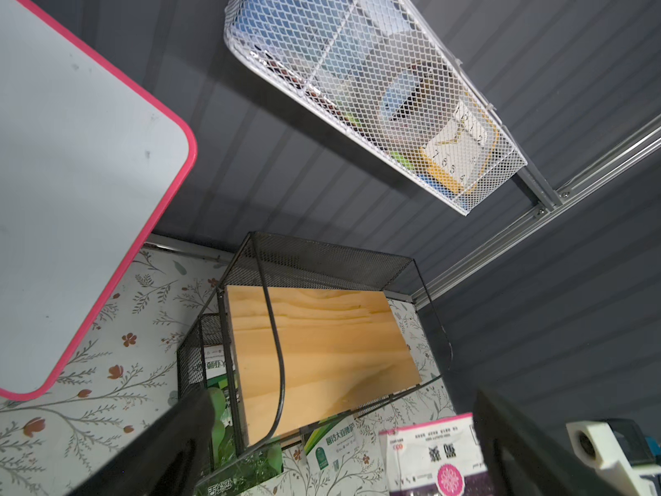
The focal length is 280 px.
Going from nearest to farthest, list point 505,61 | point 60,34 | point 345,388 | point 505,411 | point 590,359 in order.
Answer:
point 505,411 → point 60,34 → point 345,388 → point 505,61 → point 590,359

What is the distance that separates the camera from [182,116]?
0.371 m

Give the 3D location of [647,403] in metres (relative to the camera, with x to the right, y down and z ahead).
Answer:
(0.587, 0.268, 0.494)

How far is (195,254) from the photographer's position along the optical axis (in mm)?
524

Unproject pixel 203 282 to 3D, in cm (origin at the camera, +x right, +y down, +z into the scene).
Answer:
(-21.8, 5.7, 48.8)

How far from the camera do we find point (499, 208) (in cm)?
66.7

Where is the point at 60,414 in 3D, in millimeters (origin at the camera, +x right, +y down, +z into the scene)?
(-288, 167, 306)

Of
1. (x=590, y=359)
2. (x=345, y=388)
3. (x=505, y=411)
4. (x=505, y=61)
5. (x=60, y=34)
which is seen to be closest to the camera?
(x=505, y=411)

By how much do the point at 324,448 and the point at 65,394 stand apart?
0.347 meters

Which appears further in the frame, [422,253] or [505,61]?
[422,253]

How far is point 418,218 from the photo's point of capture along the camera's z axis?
2.068 feet

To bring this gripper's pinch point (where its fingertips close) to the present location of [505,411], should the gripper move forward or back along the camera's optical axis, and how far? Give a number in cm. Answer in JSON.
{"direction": "back", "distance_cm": 1.7}

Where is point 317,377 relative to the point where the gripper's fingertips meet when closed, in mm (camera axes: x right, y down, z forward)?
(-17, 87, 221)

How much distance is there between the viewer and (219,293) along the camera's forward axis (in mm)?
316

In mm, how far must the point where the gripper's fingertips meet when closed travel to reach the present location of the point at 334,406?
241

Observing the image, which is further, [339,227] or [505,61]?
[339,227]

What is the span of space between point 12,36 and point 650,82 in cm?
85.4

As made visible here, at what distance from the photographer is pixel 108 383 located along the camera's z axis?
0.343m

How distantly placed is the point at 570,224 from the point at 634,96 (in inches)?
10.29

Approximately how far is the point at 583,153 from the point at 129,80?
0.793 metres

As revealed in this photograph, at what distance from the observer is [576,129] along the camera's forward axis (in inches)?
20.61

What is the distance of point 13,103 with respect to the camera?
0.699 feet

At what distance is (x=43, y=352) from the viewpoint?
10.01 inches

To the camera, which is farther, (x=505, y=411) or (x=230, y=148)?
(x=230, y=148)

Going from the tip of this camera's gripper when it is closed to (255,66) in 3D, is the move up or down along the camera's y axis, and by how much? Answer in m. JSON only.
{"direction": "up", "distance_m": 0.189}

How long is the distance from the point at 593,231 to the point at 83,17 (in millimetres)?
919

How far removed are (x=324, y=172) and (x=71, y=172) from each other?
1.077 ft
